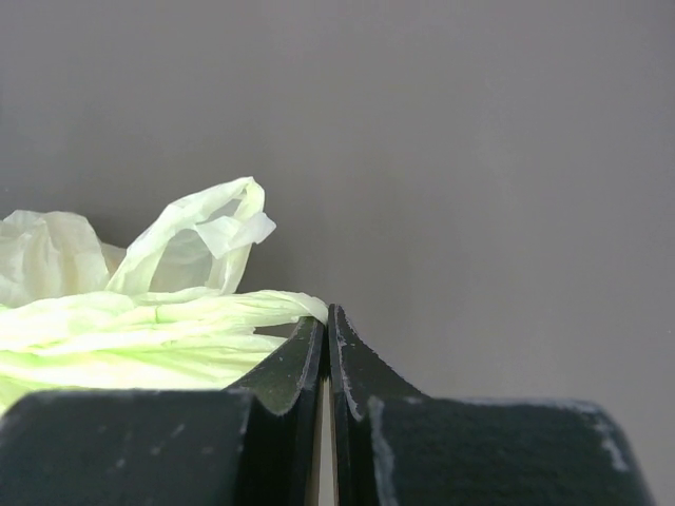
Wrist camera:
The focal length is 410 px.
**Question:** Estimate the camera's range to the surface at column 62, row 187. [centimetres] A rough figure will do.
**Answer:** 34

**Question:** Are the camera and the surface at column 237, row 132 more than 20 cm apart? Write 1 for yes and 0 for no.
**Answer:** 1

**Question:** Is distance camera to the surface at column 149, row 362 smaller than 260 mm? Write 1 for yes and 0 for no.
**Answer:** 1

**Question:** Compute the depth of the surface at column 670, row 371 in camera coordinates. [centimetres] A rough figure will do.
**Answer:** 29

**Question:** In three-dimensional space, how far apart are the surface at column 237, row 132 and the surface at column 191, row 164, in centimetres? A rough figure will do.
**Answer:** 5

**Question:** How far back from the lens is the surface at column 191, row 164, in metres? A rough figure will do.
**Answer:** 0.34

